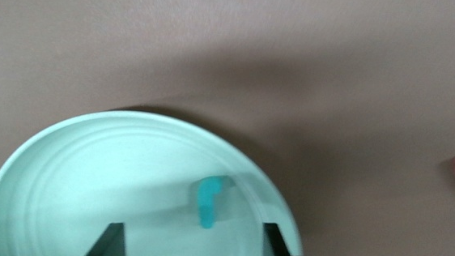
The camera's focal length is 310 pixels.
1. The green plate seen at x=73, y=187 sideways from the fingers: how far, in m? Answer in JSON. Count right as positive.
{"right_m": -0.081}
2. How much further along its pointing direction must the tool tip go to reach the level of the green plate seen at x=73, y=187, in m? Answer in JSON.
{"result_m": 0.041}
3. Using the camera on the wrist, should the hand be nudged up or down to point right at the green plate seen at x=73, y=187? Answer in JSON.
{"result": "up"}
